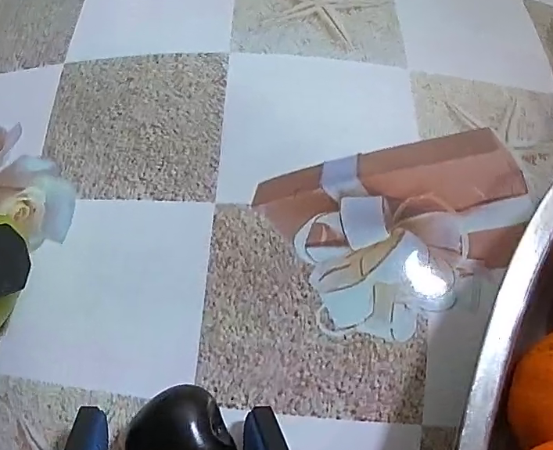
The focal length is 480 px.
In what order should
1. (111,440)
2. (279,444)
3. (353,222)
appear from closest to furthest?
(279,444) < (111,440) < (353,222)

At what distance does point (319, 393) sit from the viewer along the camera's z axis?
128 millimetres

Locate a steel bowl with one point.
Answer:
(511, 261)

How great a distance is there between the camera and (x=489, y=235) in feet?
0.481

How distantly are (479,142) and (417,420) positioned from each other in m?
0.096

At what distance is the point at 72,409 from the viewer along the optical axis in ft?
0.409

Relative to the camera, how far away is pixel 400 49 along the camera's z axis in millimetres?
175

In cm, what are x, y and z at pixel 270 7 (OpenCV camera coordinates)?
(0.1, -8.9, 18.4)

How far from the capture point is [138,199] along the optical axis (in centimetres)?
15.1

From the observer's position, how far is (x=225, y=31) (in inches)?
7.01

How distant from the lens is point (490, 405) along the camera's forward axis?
96 mm

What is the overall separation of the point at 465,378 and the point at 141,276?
0.337ft

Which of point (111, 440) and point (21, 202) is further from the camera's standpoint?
point (21, 202)

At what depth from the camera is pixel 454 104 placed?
0.166 m

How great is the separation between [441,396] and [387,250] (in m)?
0.046

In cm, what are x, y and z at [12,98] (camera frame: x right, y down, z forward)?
(-10.5, -5.6, 17.1)

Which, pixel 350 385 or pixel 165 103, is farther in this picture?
pixel 165 103

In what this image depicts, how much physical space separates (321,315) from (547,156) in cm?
10.6
